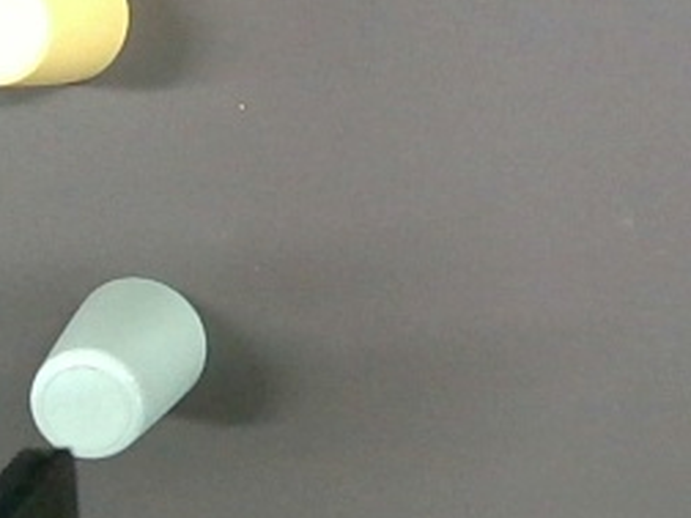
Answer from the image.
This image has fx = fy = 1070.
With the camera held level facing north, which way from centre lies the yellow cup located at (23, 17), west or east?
west
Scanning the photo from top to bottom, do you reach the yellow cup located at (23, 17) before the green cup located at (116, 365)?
yes
